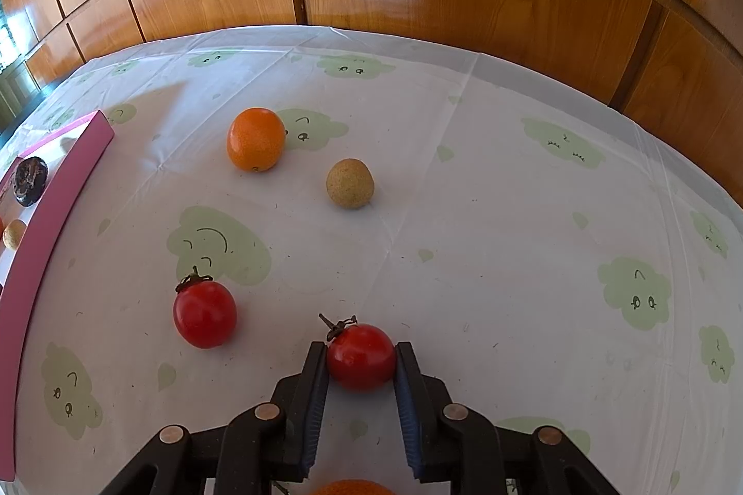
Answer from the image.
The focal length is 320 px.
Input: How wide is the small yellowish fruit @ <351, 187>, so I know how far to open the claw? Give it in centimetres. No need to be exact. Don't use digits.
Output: two centimetres
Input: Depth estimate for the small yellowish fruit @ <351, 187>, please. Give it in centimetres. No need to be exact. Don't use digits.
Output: fifteen centimetres
